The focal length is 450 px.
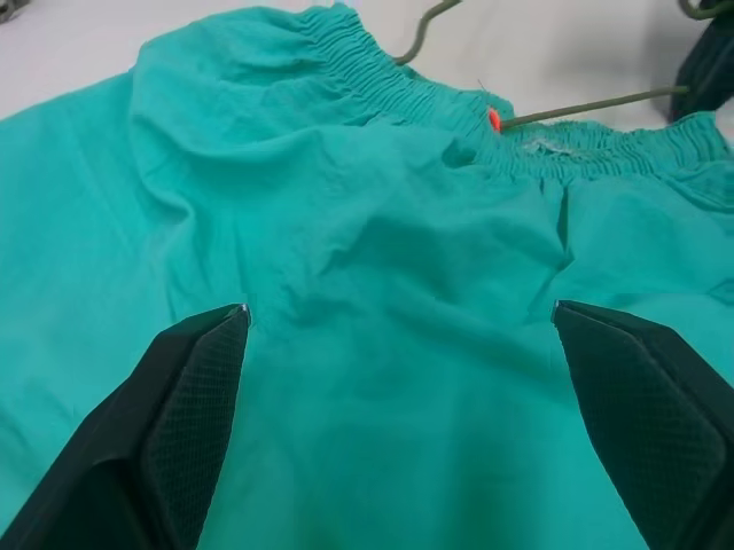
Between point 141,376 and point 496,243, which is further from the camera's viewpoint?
point 496,243

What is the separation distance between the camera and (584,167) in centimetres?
19.9

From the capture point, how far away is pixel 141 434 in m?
0.059

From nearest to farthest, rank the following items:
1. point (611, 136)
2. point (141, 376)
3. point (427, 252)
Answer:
1. point (141, 376)
2. point (427, 252)
3. point (611, 136)

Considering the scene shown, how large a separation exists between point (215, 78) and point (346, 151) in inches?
3.37

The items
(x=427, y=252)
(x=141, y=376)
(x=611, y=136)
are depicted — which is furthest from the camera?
(x=611, y=136)

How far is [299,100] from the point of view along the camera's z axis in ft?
0.701

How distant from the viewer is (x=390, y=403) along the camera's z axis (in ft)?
0.504

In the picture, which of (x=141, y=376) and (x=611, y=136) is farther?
(x=611, y=136)

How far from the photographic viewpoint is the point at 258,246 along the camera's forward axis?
0.183 m

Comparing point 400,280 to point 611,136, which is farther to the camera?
point 611,136

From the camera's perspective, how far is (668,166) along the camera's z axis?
20.2 cm

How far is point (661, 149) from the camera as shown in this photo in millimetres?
208

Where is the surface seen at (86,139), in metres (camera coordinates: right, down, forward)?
(-0.135, -0.067, 0.214)

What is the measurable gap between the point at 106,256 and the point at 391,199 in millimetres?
125

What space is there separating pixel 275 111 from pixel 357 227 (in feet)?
0.265

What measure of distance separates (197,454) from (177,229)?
132mm

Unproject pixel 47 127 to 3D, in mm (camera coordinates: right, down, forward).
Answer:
(-153, -72, 213)

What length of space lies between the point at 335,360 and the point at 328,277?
3.1 centimetres

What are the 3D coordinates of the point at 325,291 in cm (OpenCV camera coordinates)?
(-1.6, 0.5, 16.8)

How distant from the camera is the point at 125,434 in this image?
58 millimetres

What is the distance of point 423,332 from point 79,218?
161 mm

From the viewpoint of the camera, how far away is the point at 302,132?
0.628 ft
